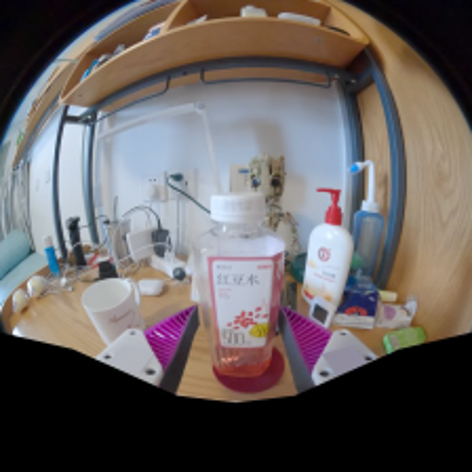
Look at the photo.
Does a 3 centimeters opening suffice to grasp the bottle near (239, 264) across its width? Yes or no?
no
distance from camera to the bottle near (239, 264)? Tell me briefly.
11.6 centimeters or so.
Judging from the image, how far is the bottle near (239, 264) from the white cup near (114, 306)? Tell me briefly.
roughly 14.9 centimeters
